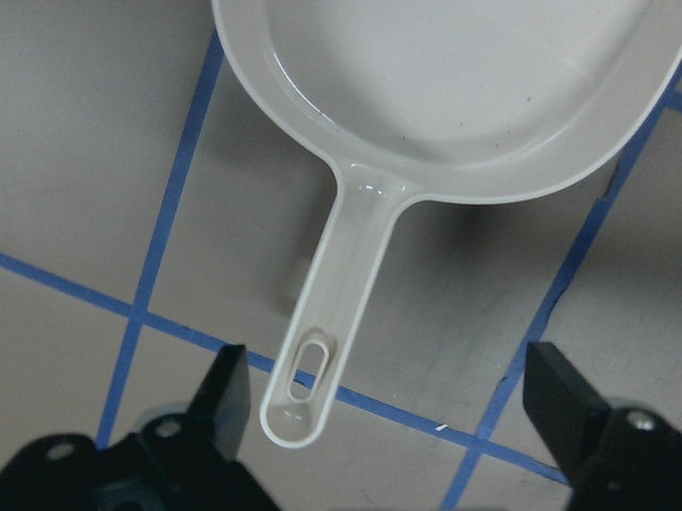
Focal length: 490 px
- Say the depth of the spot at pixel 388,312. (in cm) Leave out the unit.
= 29.8
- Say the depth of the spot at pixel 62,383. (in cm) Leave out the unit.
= 31.4
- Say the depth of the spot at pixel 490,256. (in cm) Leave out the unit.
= 29.1
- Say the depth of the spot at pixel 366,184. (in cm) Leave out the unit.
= 26.4
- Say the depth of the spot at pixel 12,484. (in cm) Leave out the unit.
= 8.7
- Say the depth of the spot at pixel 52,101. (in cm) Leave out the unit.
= 29.0
